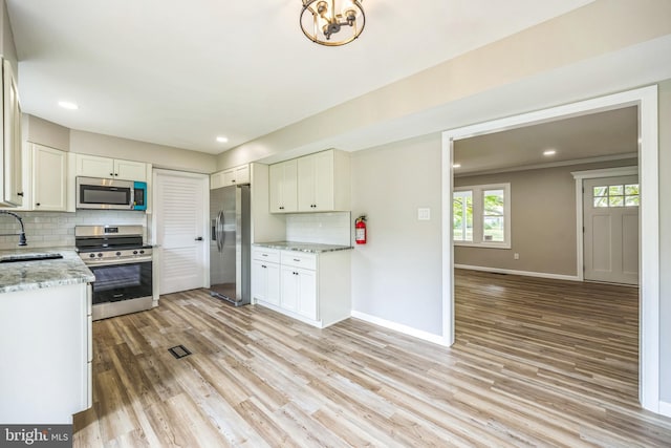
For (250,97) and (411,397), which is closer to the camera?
(411,397)

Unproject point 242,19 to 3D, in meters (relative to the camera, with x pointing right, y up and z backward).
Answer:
(-0.56, 1.24, -1.71)

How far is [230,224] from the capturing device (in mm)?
4230

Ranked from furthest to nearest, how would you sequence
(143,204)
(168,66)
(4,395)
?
(143,204) → (168,66) → (4,395)

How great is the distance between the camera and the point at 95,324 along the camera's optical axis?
3391 millimetres

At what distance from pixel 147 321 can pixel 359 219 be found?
2920 mm

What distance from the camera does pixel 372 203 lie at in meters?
3.46

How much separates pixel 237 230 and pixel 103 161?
1996 mm

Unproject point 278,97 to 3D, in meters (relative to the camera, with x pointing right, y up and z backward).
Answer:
(-0.55, 1.23, -2.72)

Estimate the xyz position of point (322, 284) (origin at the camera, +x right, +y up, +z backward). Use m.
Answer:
(-0.15, -0.71, -3.29)

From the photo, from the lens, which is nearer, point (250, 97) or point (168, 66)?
point (168, 66)

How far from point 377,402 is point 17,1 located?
3.24m

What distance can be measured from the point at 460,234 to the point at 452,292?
4.72 meters

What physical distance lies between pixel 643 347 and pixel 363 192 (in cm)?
268

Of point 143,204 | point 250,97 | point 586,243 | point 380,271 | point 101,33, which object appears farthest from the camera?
point 586,243

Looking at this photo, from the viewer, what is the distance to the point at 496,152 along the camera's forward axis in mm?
4773

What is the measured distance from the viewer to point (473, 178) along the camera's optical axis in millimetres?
6805

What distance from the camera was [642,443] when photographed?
5.23 feet

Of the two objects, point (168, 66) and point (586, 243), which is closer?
point (168, 66)

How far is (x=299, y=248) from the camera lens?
3496 millimetres

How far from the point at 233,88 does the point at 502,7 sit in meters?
2.11

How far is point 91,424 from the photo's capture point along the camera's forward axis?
1.74 meters

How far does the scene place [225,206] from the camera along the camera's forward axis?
170 inches
